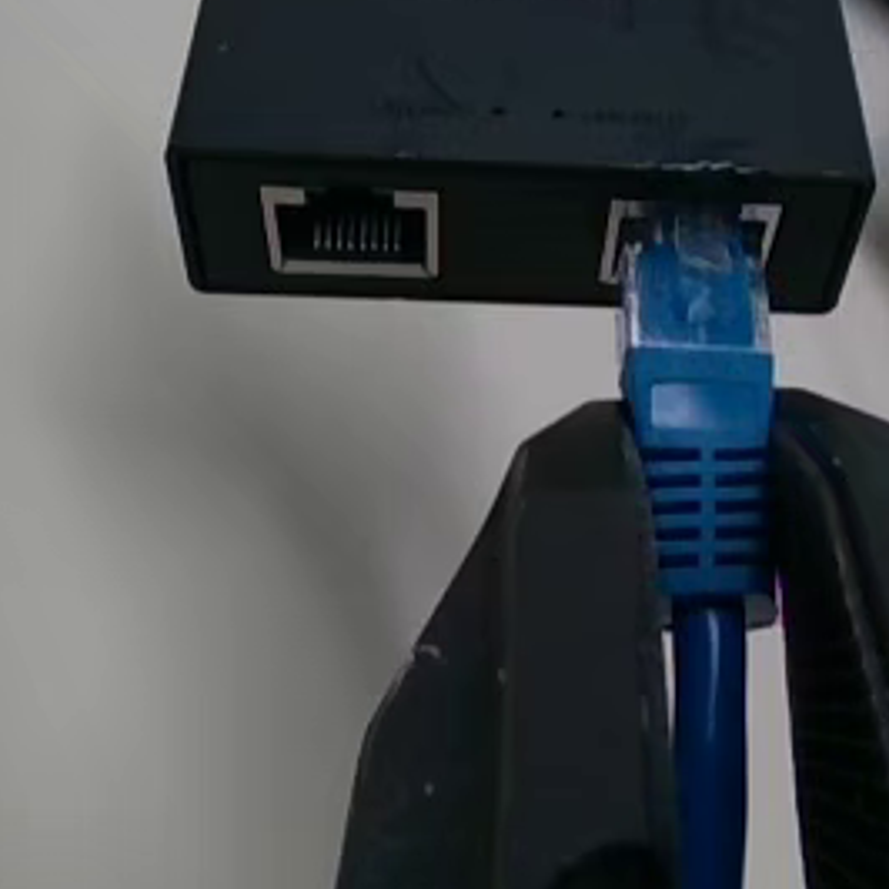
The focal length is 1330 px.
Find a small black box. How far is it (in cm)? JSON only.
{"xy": [513, 21], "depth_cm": 11.4}
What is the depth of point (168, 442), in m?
0.171
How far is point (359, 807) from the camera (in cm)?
6.3
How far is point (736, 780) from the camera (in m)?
0.087
